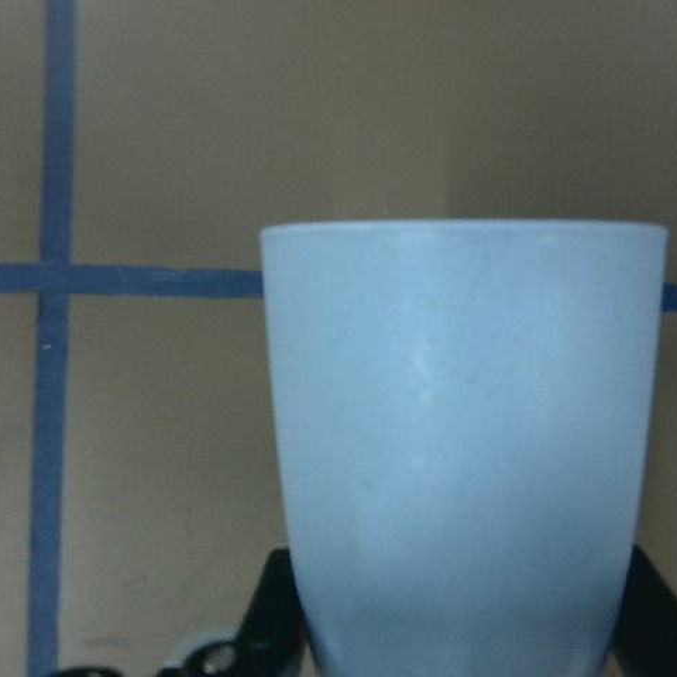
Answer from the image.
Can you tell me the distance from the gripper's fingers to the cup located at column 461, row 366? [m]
0.082 m
